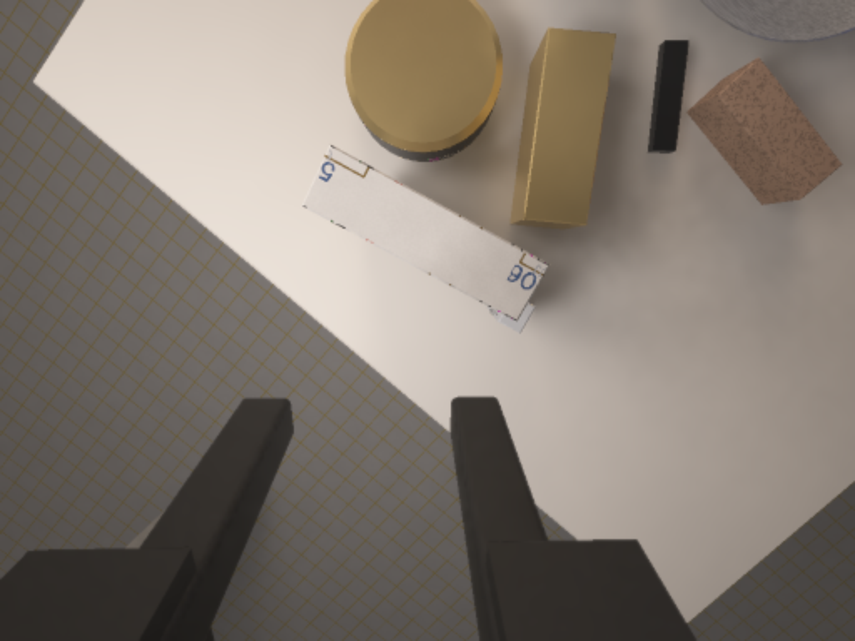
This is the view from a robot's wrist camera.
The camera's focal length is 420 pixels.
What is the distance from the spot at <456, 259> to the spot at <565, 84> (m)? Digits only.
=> 0.127
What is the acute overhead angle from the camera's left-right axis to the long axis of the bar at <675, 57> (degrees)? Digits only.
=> 89
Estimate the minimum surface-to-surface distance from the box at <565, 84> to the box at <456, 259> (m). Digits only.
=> 0.021
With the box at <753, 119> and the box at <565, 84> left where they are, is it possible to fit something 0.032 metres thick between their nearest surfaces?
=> yes
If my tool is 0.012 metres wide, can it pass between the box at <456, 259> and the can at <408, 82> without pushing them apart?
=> yes
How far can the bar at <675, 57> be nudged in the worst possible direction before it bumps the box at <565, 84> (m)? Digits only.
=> 0.041
